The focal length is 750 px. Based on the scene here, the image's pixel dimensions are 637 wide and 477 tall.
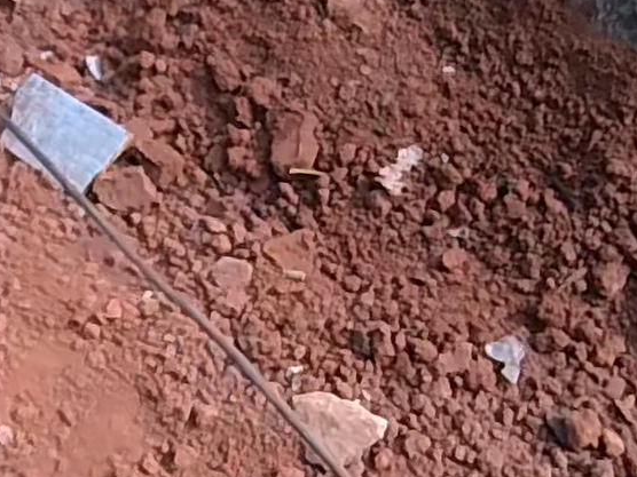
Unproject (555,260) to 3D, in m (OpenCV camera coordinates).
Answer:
(0.260, 0.024, 0.794)

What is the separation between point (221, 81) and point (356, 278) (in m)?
0.310

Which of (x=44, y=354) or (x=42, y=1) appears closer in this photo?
(x=44, y=354)

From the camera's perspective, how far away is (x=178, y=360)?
2.560 ft

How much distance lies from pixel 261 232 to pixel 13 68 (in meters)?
0.471

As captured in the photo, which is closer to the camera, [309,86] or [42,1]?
[309,86]

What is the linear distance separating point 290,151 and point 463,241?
0.748ft

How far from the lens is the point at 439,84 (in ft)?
2.960

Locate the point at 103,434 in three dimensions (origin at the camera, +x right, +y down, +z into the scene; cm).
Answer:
(-19.9, 18.4, 75.8)

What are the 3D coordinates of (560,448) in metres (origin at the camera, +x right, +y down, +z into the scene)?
(0.232, 0.201, 0.701)

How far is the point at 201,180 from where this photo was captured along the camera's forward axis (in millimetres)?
927

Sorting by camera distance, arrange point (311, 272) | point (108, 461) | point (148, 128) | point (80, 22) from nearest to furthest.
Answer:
1. point (108, 461)
2. point (311, 272)
3. point (148, 128)
4. point (80, 22)

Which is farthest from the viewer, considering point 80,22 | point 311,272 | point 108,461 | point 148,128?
point 80,22

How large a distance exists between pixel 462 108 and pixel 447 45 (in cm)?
9.5

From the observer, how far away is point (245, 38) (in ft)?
3.198

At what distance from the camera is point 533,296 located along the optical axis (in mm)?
790

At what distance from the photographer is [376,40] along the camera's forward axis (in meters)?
0.936

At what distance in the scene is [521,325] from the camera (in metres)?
0.778

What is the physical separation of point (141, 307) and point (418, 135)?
1.193 feet

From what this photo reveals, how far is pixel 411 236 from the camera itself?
861 mm

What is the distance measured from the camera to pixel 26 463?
28.99 inches

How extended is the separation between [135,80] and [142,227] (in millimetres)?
227

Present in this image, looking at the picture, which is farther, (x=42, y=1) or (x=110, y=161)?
(x=42, y=1)
